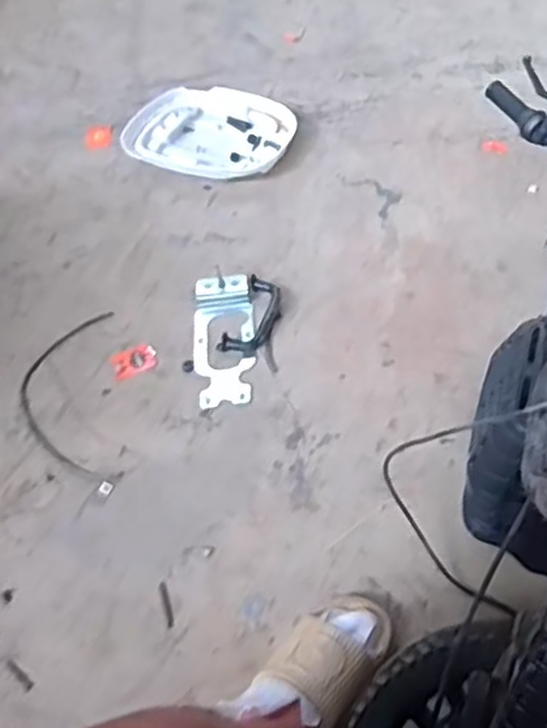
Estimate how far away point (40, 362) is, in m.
1.19
